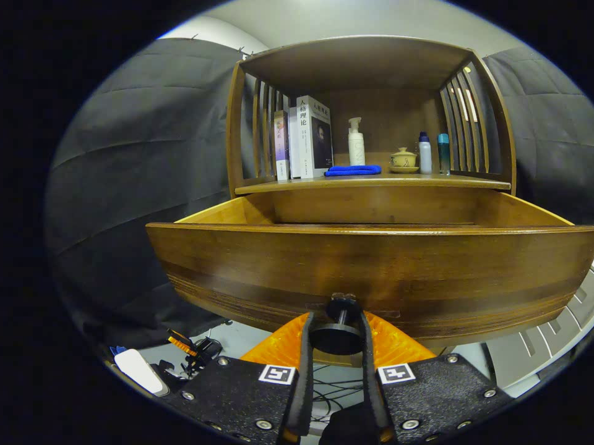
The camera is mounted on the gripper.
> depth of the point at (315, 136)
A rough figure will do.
50 cm
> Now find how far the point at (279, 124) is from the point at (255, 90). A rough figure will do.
14 cm
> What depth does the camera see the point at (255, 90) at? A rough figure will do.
42 cm
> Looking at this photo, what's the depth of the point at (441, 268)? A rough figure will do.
9 cm
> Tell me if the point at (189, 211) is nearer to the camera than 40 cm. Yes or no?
no
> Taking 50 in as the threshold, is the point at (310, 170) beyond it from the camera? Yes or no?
no
